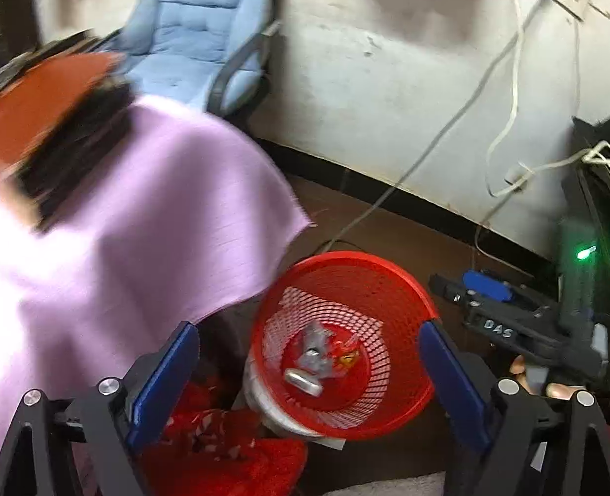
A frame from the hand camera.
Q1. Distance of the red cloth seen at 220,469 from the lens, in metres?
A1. Relative to the camera, the red cloth seen at 220,469 sits at a depth of 0.319m.

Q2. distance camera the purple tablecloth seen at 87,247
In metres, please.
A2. The range from the camera to the purple tablecloth seen at 87,247 is 0.100m.

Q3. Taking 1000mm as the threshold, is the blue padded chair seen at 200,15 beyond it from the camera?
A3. no

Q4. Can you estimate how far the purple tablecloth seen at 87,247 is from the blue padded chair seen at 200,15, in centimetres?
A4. The blue padded chair seen at 200,15 and the purple tablecloth seen at 87,247 are 86.1cm apart.

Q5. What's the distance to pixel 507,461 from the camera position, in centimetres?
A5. The z-distance from the camera to pixel 507,461 is 4.3cm.

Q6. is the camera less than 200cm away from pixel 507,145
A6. yes

